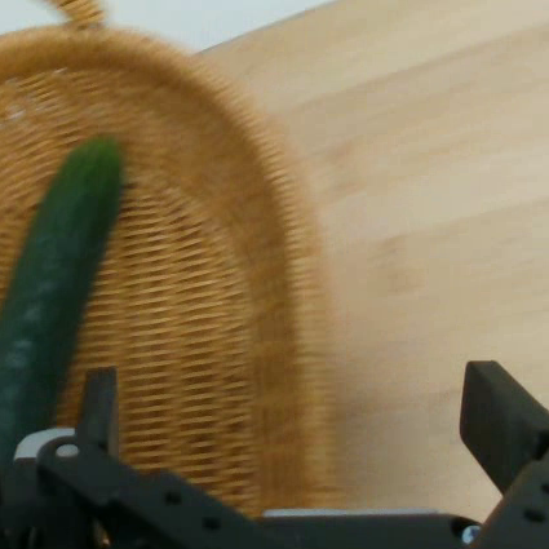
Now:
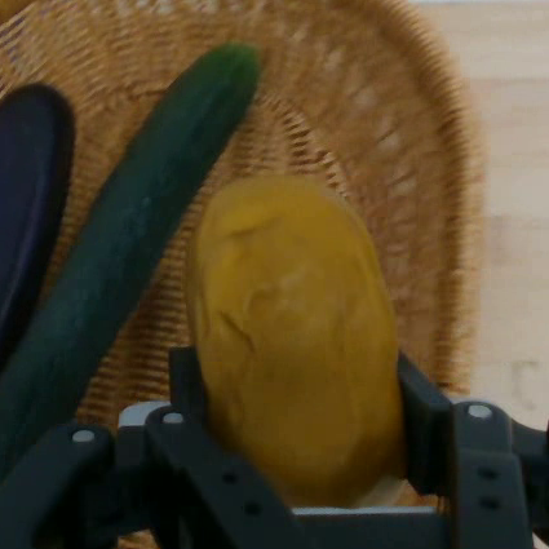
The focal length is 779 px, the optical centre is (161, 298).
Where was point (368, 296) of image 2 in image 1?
moved
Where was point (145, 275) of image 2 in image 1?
[52, 410]
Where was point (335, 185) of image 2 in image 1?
[225, 253]
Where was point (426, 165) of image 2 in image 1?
[282, 227]
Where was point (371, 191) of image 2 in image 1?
[257, 254]
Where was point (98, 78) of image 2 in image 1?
out of view
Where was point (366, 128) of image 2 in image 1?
[232, 191]
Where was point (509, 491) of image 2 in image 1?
on the gripper
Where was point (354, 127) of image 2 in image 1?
[223, 191]
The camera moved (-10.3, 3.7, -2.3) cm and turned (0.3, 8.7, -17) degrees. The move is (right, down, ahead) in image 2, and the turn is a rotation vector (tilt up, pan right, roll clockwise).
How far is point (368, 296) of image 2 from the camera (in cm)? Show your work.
Match in image 1: it moved, so can't triangulate
Estimated depth: about 16.8 cm
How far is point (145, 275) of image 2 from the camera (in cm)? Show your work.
Match in image 1: (52, 410)
Lens distortion: small
With the camera's turn undone = (52, 410) rotated by (-0.3, -8.7, 17) degrees = (-101, 362)
Shift in x = -101 - 145 = -246 px
Pixels from centre = -101 - 161 = -262 px
Depth = (focal length * move right - pixels from centre * move ahead) / shift = (779 * (-10.3) - (-262) * (-2.3)) / (-246) = (-8023.7 - 602.6) / (-246) = -8626.3 / (-246) = 35.1 cm
